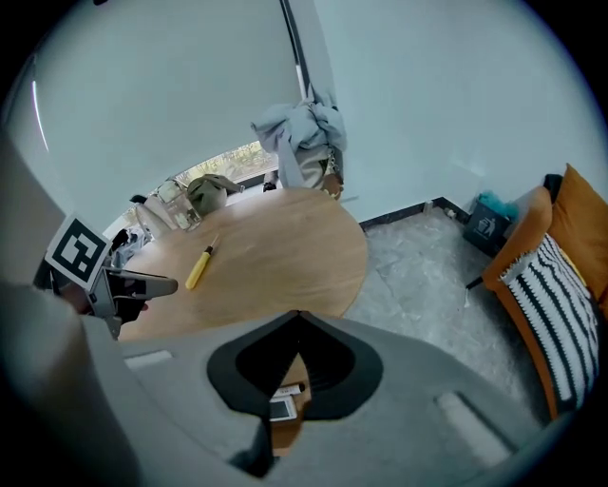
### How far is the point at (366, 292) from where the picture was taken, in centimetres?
61.5

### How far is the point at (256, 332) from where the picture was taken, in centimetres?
7.3

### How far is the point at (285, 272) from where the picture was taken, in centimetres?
24.8

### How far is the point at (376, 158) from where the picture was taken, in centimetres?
58.5

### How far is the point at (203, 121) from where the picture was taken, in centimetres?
48.3

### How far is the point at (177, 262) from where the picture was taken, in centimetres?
33.7

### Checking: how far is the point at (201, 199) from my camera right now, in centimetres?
47.9

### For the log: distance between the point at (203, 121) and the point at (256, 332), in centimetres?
86.7

